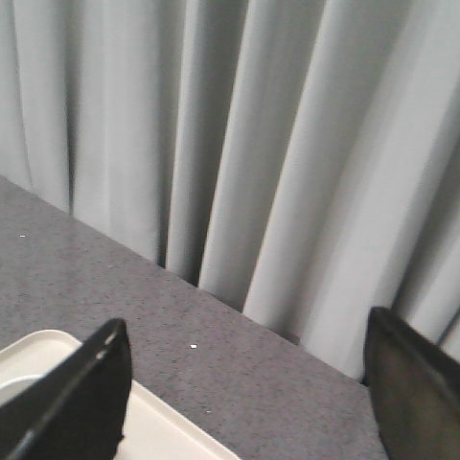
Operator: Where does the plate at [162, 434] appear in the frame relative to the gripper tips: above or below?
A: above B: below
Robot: B
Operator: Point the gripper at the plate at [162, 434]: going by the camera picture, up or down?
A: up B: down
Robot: B
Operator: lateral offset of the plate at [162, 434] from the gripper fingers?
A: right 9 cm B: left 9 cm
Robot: B
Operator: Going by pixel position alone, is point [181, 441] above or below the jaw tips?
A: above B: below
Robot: B
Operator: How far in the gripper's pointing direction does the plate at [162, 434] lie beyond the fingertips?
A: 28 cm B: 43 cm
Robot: A
